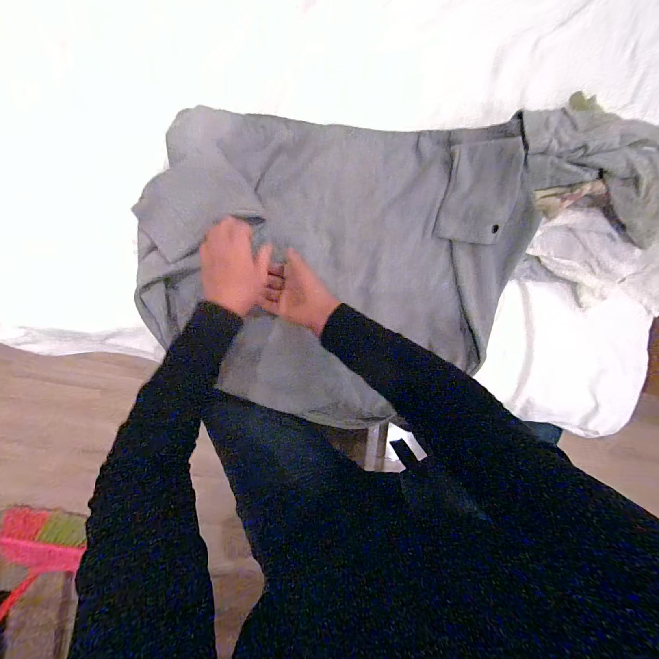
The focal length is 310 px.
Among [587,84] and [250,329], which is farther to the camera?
[587,84]

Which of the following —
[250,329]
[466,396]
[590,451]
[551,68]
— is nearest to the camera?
[466,396]

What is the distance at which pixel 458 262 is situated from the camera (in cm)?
54.6

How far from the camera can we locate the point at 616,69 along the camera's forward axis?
59.6 centimetres

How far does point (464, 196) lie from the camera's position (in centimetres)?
52.0

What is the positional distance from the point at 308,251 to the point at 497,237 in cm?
31.5

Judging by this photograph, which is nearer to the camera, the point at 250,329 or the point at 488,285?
the point at 250,329

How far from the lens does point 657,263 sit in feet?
1.804

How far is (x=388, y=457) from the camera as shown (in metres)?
0.480

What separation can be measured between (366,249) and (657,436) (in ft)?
3.850

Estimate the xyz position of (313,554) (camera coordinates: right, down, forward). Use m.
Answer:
(-0.024, 0.337, 0.469)

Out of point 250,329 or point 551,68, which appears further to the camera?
point 551,68

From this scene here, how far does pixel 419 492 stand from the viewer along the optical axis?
1.365 ft

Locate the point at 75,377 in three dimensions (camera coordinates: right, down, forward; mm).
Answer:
(-797, 151, 982)

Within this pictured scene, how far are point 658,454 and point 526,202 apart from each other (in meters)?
1.128

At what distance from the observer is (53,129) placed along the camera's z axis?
19.82 inches

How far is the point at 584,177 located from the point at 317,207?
0.408 meters

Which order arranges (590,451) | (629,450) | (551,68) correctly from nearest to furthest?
(551,68) < (629,450) < (590,451)

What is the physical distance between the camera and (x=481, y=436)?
0.352m

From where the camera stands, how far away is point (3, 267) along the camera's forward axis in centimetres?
46.9

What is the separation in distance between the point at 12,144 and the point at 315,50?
21.92 inches

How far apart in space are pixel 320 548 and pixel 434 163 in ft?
2.102

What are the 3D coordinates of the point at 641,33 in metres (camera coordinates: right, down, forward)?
(0.602, -0.573, 0.606)
